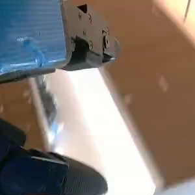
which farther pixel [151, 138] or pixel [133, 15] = pixel [133, 15]
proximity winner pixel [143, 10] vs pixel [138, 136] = pixel [138, 136]
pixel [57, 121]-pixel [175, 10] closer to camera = pixel [57, 121]
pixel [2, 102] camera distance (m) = 1.95
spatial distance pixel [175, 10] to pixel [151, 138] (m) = 1.69
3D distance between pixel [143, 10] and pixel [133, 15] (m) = 0.13
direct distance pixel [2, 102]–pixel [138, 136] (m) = 1.08
